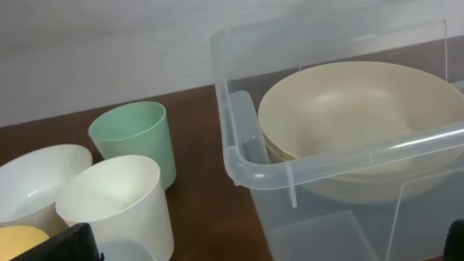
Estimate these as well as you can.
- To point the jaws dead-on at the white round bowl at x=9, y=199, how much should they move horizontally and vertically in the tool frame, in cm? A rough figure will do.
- Shift 29 centimeters left and 19 centimeters down.
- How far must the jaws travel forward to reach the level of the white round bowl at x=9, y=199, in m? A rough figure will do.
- 0.24 meters forward.
